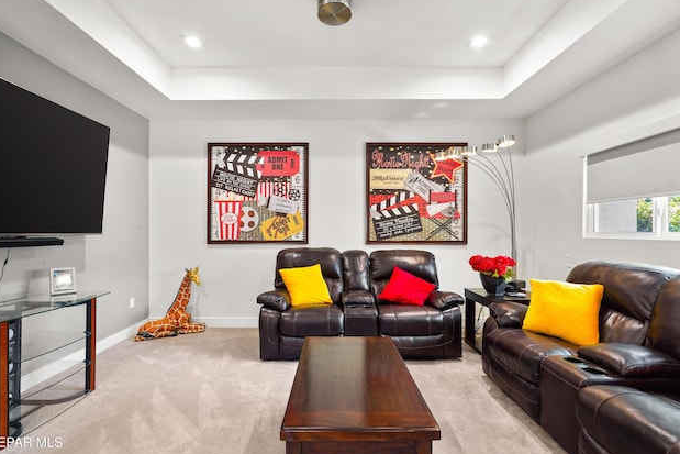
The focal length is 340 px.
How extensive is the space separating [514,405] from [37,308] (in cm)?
324

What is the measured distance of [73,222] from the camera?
2765mm

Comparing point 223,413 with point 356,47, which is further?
point 356,47

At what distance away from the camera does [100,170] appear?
2.98 m

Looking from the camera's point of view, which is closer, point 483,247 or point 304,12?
point 304,12

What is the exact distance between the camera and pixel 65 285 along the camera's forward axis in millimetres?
2660

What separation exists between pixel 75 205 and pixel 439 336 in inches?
132

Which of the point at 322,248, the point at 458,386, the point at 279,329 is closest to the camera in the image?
the point at 458,386

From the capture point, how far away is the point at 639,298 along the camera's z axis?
7.00 ft

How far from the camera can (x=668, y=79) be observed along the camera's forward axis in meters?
2.48

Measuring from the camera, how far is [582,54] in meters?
2.73

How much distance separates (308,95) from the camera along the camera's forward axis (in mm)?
3638

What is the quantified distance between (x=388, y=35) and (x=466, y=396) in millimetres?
3058

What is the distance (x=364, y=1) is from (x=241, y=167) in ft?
7.86

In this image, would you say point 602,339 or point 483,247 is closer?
point 602,339

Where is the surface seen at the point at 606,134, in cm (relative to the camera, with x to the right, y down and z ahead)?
(233, -80, 299)

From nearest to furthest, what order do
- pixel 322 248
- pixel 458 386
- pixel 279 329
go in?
pixel 458 386
pixel 279 329
pixel 322 248

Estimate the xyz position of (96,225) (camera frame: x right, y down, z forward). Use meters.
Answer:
(-2.17, -0.01, 3.00)

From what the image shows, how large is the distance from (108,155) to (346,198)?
8.45ft

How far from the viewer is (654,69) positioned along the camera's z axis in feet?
8.47

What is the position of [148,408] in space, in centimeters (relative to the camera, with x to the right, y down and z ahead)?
(-131, 124, 231)

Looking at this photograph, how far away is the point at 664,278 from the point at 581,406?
1.09 metres

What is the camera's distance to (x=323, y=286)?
3584 mm
